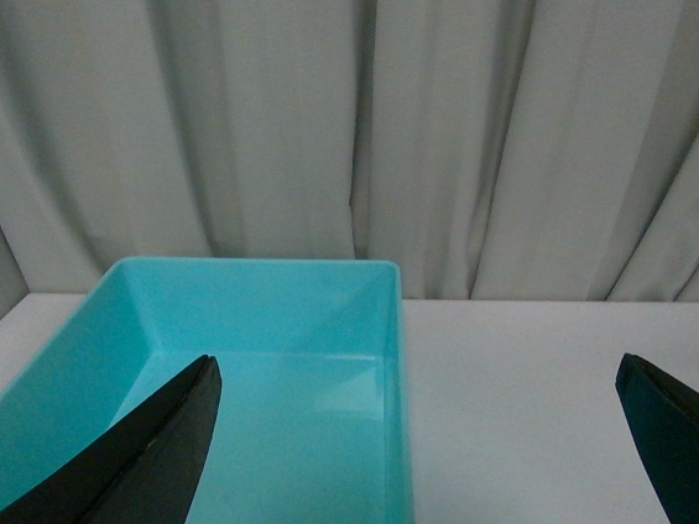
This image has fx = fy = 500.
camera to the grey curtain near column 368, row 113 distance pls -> 42.5cm.
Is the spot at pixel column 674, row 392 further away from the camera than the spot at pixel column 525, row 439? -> No.
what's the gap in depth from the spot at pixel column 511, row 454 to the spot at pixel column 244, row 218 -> 10.9cm.
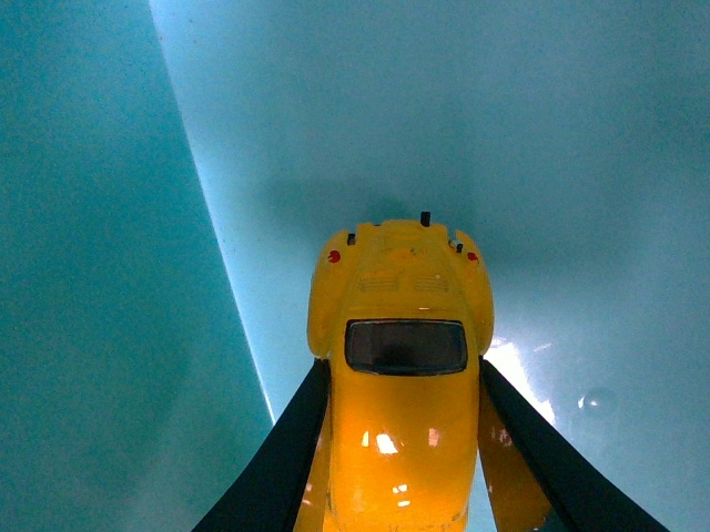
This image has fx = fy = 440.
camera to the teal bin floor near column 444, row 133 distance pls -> 12.6cm.
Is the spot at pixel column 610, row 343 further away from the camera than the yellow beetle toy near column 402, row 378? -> Yes.
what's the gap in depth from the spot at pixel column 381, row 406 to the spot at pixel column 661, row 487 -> 6.2cm.
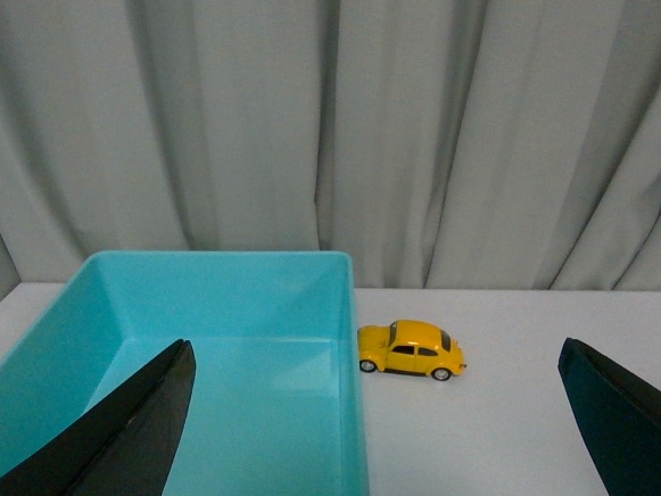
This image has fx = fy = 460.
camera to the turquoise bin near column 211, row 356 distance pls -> 44.7cm.
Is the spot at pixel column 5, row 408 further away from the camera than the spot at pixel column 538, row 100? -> No.
